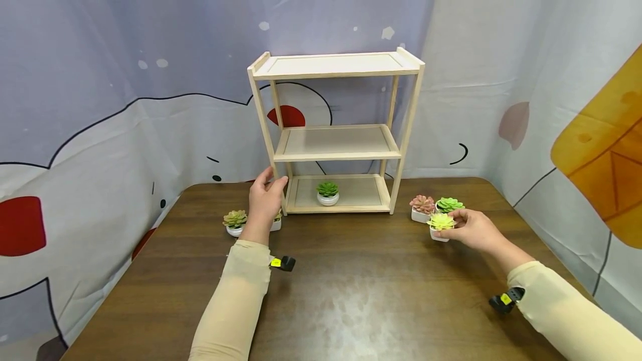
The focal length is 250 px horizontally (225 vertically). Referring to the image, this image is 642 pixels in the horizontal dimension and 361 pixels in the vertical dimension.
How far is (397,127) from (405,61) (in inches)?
8.93

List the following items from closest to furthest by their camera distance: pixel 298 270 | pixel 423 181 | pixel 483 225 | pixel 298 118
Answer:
pixel 483 225 < pixel 298 270 < pixel 298 118 < pixel 423 181

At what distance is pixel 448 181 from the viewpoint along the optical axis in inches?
32.87

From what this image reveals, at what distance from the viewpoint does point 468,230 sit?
0.494 meters

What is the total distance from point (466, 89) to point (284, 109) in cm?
48.3

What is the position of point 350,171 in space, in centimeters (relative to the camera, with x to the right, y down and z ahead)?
(8.8, -3.8, 81.6)

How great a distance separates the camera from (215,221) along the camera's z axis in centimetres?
69.5

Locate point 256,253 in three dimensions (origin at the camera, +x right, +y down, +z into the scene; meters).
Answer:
(-0.117, 0.138, 0.428)

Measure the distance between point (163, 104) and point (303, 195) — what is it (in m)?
0.451

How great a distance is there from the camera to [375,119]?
68.9cm

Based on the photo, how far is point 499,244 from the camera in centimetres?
45.4

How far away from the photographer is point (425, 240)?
61.8cm

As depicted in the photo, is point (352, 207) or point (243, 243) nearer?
point (243, 243)

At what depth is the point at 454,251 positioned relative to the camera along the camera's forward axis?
1.932ft

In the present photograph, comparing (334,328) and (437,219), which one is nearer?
(334,328)

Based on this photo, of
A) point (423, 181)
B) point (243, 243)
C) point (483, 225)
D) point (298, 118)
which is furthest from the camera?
point (423, 181)

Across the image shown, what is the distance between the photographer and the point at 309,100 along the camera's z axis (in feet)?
2.099

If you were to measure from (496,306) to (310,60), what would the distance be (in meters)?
0.643

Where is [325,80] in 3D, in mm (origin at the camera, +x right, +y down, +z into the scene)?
(5, -277, 607)

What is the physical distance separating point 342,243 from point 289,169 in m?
0.319

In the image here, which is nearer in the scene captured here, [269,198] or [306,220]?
[269,198]

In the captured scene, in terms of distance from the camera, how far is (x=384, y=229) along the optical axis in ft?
2.135

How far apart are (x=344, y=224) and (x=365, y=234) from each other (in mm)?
63
